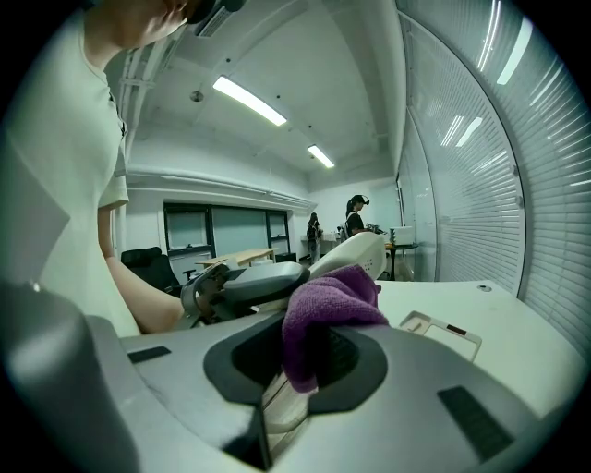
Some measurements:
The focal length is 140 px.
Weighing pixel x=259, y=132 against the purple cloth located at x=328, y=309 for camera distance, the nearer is the purple cloth located at x=328, y=309.
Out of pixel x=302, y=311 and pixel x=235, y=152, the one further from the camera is pixel x=235, y=152.
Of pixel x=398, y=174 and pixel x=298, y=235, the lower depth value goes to pixel x=398, y=174.
